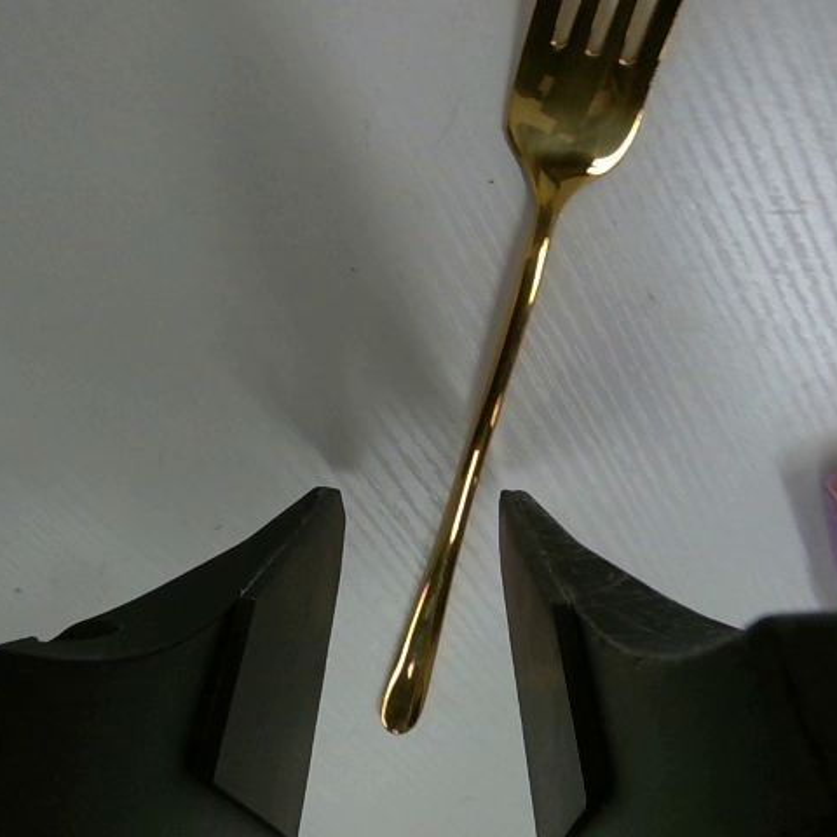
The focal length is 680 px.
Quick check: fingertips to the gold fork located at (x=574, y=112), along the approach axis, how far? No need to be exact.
about 4 cm
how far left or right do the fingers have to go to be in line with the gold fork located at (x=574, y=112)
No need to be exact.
right: 3 cm
